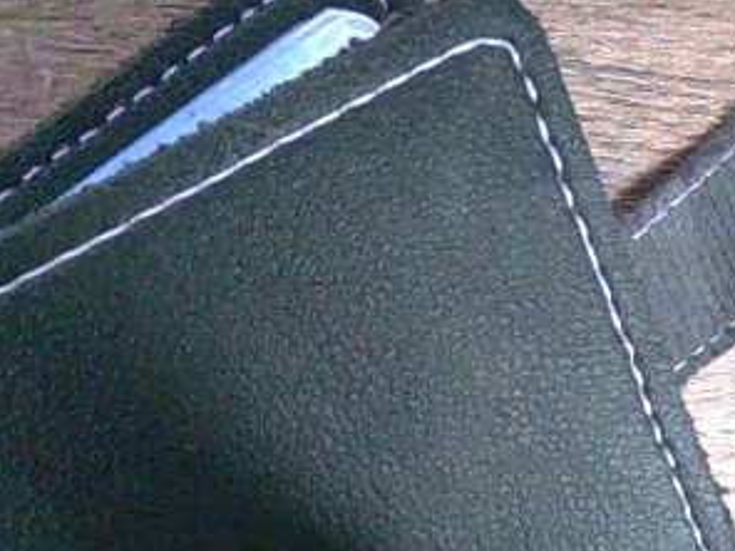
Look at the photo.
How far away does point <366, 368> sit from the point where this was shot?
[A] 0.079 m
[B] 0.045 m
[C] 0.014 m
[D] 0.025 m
A
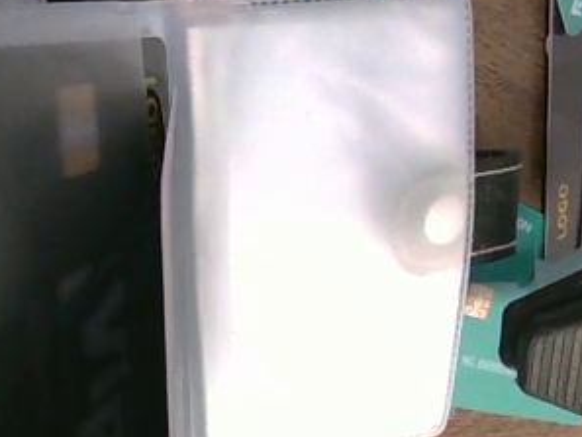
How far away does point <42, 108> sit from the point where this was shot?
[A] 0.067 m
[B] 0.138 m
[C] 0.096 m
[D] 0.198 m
C
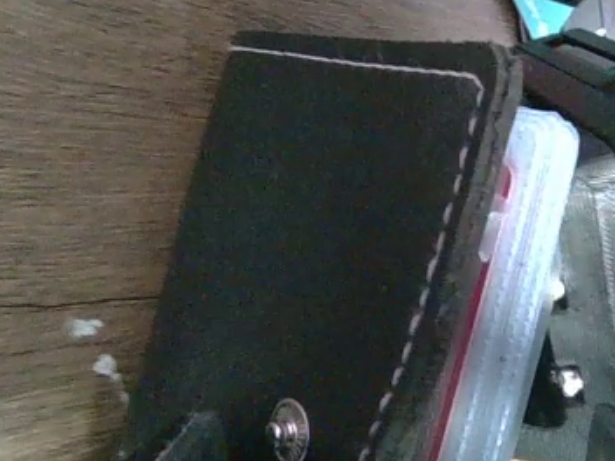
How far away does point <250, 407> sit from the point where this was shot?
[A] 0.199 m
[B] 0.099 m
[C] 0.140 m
B
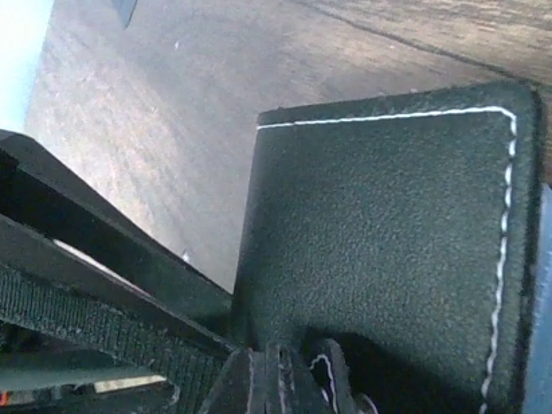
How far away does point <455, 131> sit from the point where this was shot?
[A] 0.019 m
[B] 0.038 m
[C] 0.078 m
C
